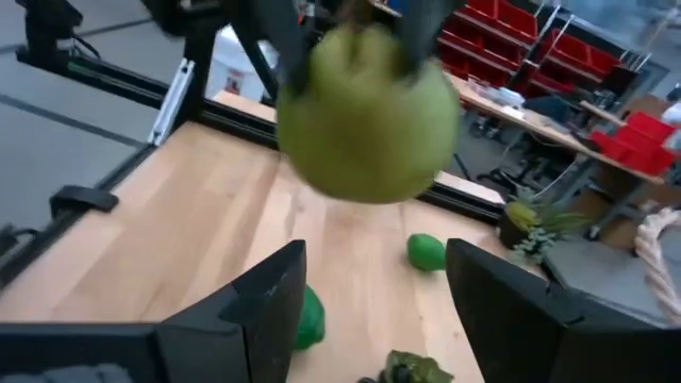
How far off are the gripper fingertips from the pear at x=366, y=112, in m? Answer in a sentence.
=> The separation between the fingertips and the pear at x=366, y=112 measures 0.043 m.
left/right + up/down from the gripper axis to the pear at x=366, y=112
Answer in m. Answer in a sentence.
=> To center the pear at x=366, y=112 on the tool axis, the gripper moves 0.003 m left and 0.043 m up.
